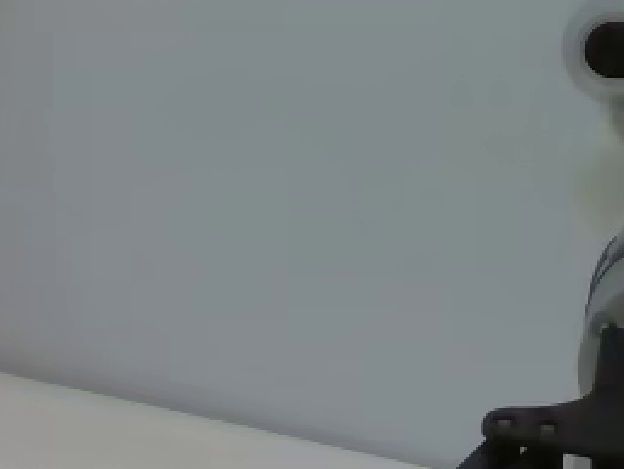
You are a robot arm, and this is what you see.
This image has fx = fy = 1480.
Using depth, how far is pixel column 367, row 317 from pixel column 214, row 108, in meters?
My estimate is 0.148 meters.
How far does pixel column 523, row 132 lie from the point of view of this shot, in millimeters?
Roughly 808 millimeters from the viewpoint.
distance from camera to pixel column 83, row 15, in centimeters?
Maybe 86.2 centimeters.
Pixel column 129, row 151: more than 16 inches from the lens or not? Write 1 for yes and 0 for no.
1
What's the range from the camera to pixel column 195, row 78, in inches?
Roughly 33.5 inches.
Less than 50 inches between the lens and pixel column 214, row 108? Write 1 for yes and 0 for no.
1
